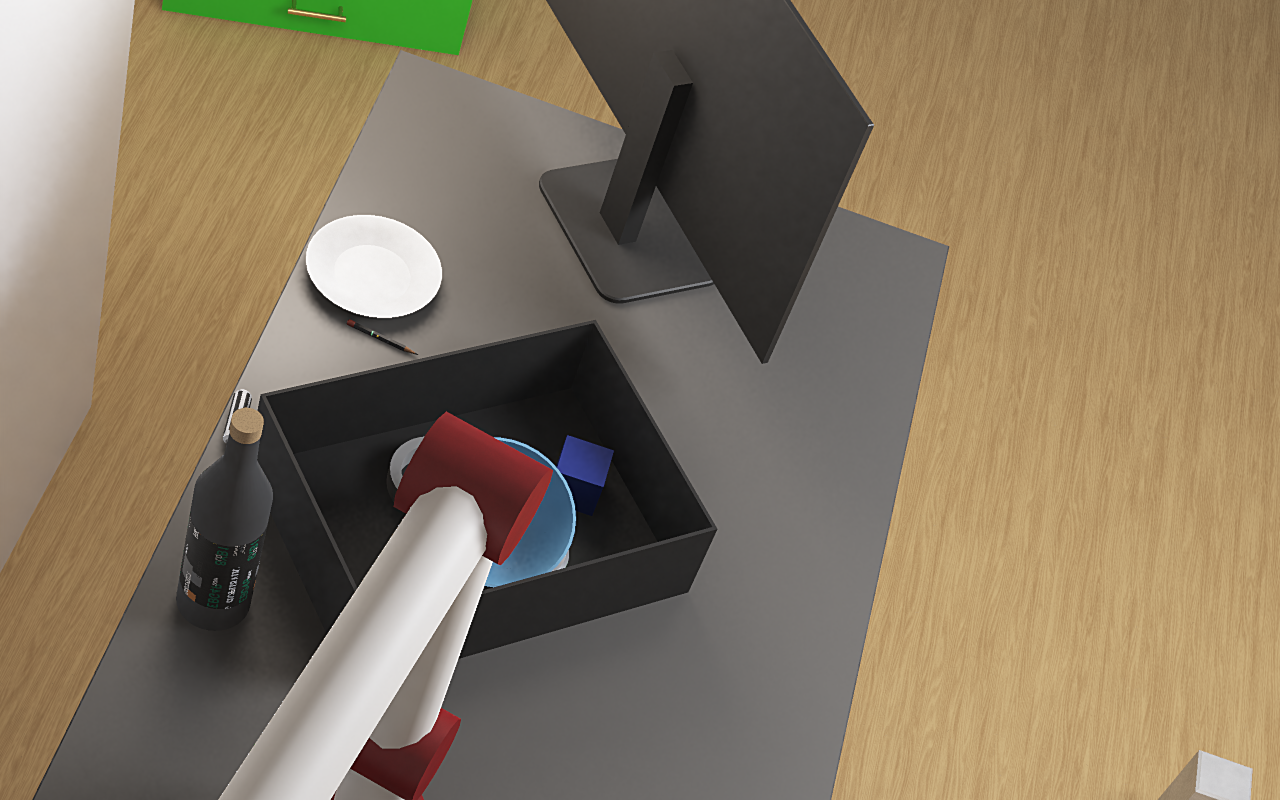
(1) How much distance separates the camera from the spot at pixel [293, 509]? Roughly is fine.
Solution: Approximately 2.4 m.
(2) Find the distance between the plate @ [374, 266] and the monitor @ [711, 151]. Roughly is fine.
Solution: Approximately 0.4 m.
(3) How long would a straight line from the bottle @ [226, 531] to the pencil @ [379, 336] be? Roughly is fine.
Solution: Approximately 0.5 m.
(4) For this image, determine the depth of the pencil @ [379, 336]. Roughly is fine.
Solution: Approximately 2.7 m.
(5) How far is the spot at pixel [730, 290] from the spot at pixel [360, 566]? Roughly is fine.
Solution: Approximately 0.5 m.
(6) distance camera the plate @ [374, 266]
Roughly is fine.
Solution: Approximately 2.7 m.
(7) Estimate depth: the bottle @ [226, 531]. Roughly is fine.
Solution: Approximately 2.2 m.
